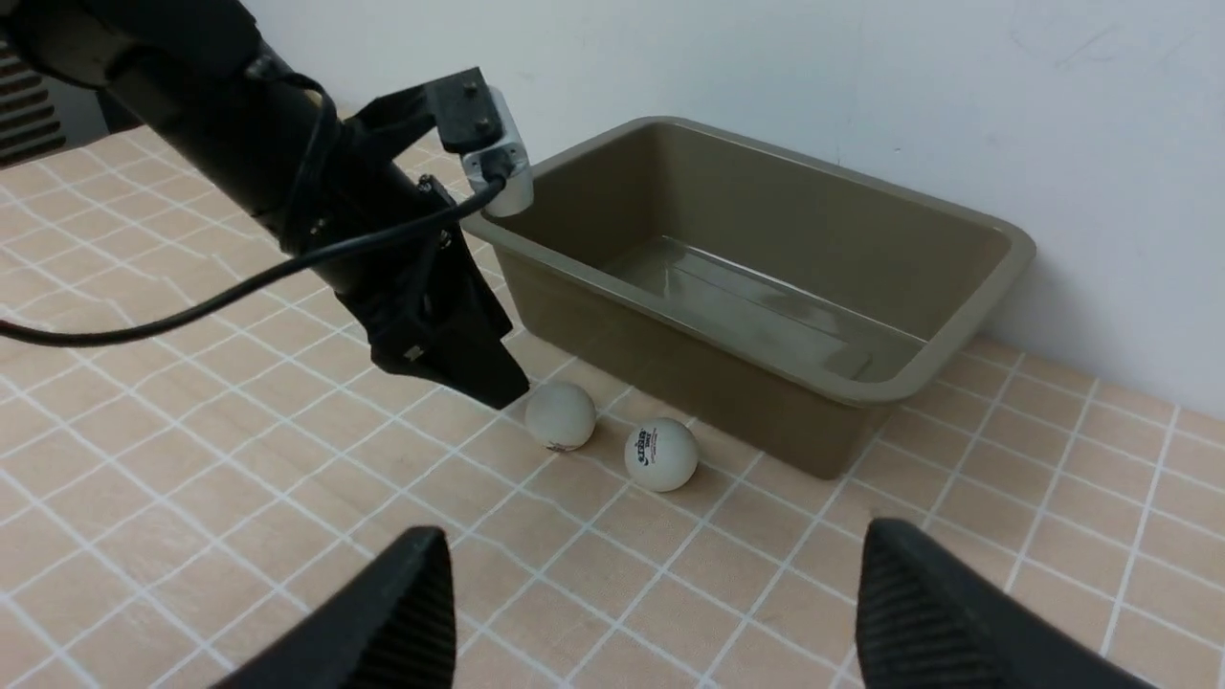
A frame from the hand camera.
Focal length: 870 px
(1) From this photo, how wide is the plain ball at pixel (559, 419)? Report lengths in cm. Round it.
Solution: Around 4 cm
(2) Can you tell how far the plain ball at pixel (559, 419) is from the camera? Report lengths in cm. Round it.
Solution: Around 48 cm
